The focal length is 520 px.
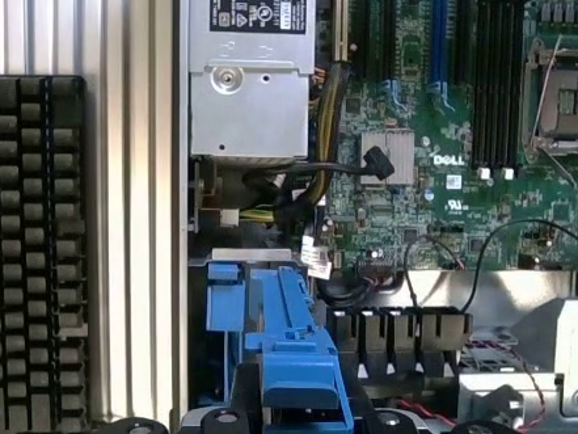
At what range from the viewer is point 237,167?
0.37m

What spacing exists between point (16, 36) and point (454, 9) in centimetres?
36.2

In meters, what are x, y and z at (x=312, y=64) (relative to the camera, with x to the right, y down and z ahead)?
(0.012, -0.080, 0.277)

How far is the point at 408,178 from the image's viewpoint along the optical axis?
0.43m

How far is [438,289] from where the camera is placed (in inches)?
18.25

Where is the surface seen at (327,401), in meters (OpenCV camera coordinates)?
(0.009, 0.042, 0.115)

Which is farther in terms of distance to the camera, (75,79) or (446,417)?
(75,79)

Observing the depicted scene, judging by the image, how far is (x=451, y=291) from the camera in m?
0.46

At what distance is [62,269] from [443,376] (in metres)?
0.30

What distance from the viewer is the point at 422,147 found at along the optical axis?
1.452 ft

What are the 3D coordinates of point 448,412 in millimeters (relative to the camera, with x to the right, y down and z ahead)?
(113, 139, 368)

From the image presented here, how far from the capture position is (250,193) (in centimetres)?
41.8

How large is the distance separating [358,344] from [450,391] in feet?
0.24

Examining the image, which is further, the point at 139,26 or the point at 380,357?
the point at 139,26

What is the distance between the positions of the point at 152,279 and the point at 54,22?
0.23m

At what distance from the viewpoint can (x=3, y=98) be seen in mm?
385

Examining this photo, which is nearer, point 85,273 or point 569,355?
point 569,355

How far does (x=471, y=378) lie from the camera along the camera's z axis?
0.37 metres

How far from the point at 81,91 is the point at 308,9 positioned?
219 millimetres

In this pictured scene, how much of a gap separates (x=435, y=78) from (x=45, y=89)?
0.31 meters

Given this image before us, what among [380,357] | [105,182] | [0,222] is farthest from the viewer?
[105,182]

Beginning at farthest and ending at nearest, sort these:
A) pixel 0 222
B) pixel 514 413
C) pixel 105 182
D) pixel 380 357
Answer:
pixel 105 182, pixel 0 222, pixel 380 357, pixel 514 413

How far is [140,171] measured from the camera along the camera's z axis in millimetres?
431
